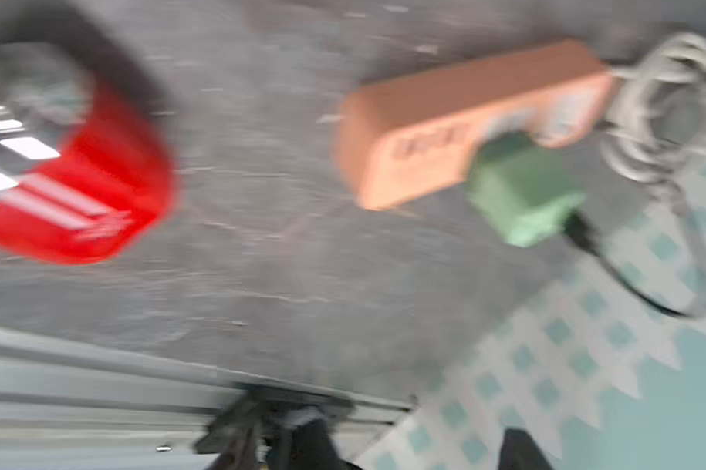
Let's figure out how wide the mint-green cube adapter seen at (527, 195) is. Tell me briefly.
0.054 m wide.
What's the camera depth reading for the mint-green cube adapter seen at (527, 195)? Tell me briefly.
It's 0.241 m away.
